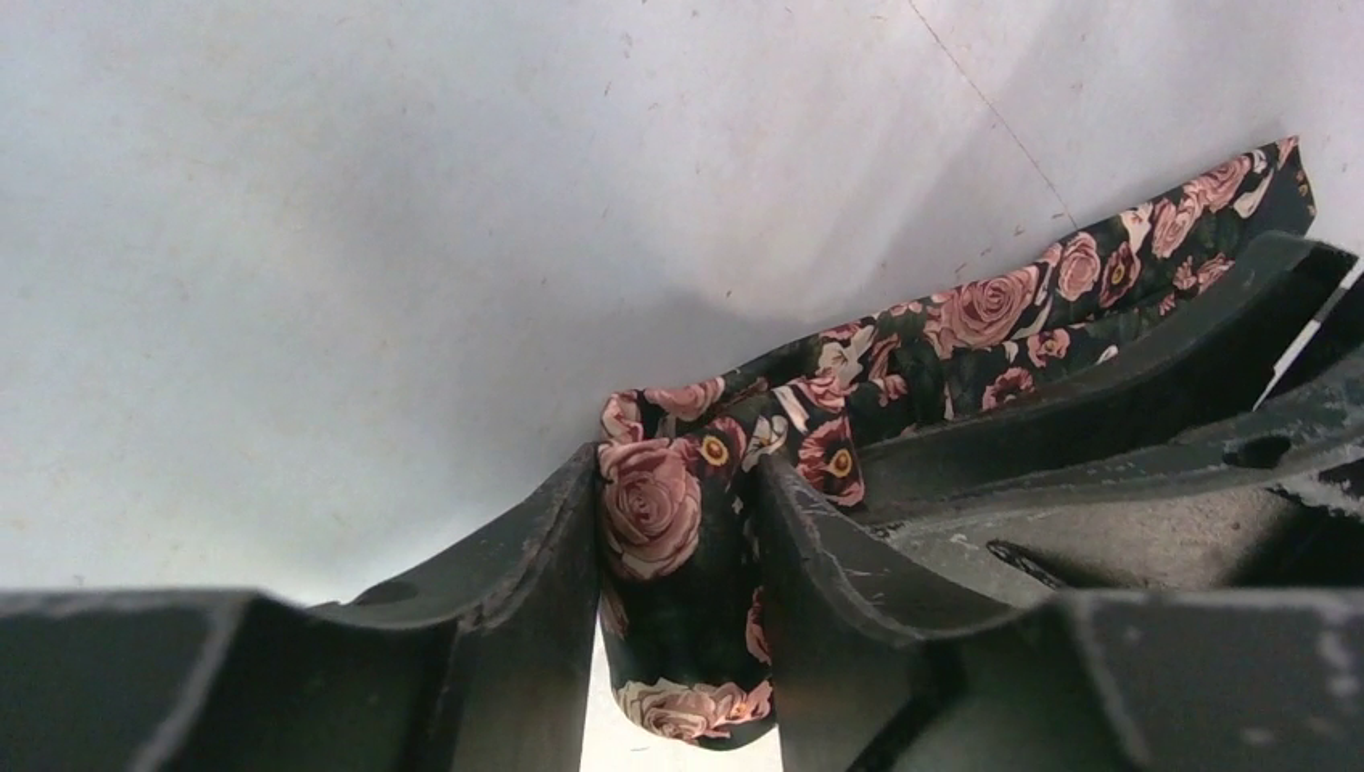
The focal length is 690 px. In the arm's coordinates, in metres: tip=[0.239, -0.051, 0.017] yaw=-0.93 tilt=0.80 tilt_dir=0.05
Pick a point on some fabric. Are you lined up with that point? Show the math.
Fabric: pixel (676, 546)
Going straight down, the gripper lands at: (675, 469)
Error right in the image ≈ -0.013 m
Error up in the image ≈ -0.005 m
Image right, in the arm's axes = (cos(yaw), sin(yaw)) = (cos(-0.93), sin(-0.93)) = (0.598, -0.802)
Image up, in the arm's axes = (-sin(yaw), cos(yaw)) = (0.802, 0.598)
Move = error right × image right + error up × image up = -0.013 × (0.598, -0.802) + (-0.005) × (0.802, 0.598) = (-0.012, 0.007) m
Goal = tip + move = (0.239, -0.051) + (-0.012, 0.007) = (0.227, -0.044) m
Length of the move = √((-0.012)² + 0.007²) = 0.014 m
Lined up (within 0.02 m)? 0.014 < 0.02, so yes
